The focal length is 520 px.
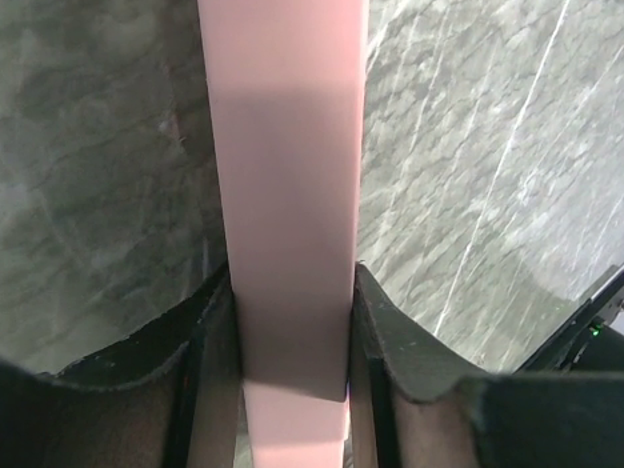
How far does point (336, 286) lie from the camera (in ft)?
0.38

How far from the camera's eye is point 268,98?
88 millimetres

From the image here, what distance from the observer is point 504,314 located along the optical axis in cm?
34.4

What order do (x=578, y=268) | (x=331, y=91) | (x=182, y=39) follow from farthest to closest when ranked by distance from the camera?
(x=578, y=268) > (x=182, y=39) > (x=331, y=91)

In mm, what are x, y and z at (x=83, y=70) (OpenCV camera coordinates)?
(-45, -33, 103)

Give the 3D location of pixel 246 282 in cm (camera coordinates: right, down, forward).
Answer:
(-1.4, 1.0, 11.1)

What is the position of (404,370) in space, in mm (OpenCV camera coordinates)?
(13, 20, 76)

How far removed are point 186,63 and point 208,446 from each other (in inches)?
3.12

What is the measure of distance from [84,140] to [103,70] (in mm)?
15

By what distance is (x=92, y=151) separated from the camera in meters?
0.11

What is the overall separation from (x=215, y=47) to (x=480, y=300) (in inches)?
10.12

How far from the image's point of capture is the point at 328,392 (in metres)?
0.14

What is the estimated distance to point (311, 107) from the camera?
0.09 meters

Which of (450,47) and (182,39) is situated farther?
(450,47)

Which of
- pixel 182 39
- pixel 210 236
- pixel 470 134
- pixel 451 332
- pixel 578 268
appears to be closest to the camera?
pixel 182 39

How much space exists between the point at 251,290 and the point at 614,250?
1.489 feet

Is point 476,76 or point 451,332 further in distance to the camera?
point 451,332

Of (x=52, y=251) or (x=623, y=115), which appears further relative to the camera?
(x=623, y=115)

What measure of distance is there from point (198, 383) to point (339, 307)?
4.5 centimetres

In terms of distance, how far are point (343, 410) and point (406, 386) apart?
0.08 m

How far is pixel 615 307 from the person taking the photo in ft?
1.78

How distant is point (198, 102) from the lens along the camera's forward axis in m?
0.12

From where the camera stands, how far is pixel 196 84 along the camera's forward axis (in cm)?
12.0
